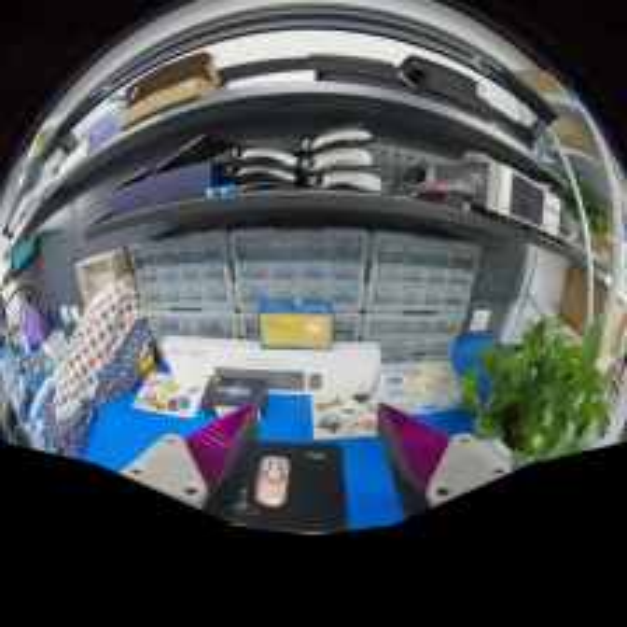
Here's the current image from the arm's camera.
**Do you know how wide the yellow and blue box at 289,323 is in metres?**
0.098

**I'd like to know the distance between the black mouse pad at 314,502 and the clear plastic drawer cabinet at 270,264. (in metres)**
0.484

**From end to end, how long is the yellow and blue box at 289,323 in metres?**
0.150

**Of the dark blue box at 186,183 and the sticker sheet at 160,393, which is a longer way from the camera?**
sticker sheet

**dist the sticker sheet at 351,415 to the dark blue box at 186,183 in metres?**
0.600

